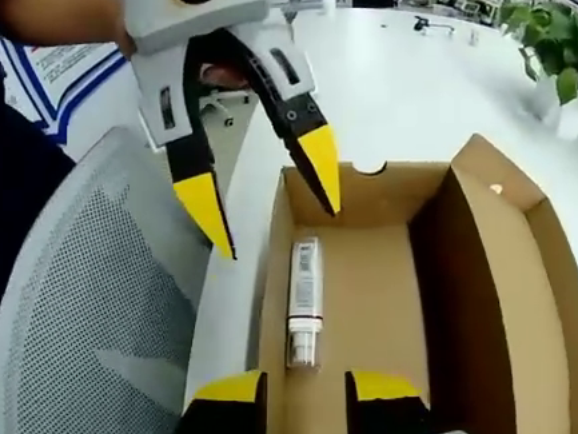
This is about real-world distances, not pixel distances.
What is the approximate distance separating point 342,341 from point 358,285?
0.057 m

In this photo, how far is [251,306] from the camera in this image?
259 millimetres

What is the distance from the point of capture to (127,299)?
24.1cm

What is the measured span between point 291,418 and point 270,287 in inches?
4.59

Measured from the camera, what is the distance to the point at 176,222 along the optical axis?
31.8cm

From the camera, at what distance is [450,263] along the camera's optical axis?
21.1cm

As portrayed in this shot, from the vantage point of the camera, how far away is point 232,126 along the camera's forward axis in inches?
75.25

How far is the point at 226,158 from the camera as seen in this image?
66.06 inches

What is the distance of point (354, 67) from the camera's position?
0.581 m

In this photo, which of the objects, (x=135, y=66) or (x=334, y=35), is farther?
(x=334, y=35)

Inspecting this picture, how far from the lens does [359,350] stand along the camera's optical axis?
0.705ft

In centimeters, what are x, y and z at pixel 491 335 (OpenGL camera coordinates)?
(13.4, -7.5, -13.7)

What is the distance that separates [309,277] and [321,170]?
11.7 cm

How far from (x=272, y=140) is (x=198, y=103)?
0.908 feet

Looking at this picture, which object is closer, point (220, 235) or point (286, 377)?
point (220, 235)

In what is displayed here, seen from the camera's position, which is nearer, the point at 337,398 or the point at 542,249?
the point at 337,398

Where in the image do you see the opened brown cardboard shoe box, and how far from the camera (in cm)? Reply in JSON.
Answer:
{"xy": [542, 294], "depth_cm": 17.6}

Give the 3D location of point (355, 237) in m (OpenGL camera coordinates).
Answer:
(0.070, -0.020, -0.289)

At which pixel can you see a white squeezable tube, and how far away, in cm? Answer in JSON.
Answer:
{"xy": [303, 299], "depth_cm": 22.4}
